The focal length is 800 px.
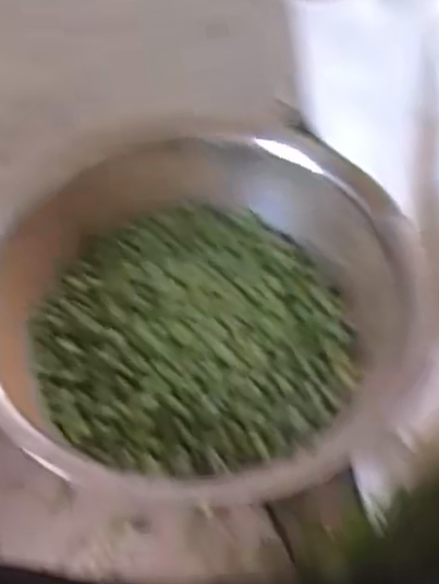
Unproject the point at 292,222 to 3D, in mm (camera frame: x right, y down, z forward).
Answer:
(84, -81, 944)

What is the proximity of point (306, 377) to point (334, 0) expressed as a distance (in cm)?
49.7

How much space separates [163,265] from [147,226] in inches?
2.46

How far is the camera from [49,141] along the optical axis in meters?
1.099

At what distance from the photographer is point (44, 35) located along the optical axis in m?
1.320

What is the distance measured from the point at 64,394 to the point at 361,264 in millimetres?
363

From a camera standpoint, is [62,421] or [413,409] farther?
[62,421]

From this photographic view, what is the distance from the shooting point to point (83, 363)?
2.843ft

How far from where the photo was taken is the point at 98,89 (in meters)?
1.326

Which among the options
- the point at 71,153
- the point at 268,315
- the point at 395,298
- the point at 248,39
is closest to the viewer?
the point at 395,298

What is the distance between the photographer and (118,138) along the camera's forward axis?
1021 millimetres

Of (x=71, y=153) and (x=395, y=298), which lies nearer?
(x=395, y=298)

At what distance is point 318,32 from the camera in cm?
108.0

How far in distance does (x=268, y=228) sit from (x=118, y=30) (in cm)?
57.0

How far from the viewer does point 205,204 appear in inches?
37.77

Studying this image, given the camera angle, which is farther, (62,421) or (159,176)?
(159,176)

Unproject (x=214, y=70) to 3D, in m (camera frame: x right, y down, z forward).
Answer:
(-0.009, -0.344, 1.253)

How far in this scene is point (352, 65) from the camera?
3.515 feet

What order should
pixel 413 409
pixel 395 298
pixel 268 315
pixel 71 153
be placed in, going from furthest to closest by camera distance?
1. pixel 71 153
2. pixel 268 315
3. pixel 395 298
4. pixel 413 409

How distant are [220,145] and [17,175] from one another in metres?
0.345

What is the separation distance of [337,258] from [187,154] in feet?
0.693

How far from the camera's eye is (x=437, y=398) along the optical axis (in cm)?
70.7

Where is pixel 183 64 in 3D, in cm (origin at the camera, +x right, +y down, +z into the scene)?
(-5.8, -36.5, 129.5)
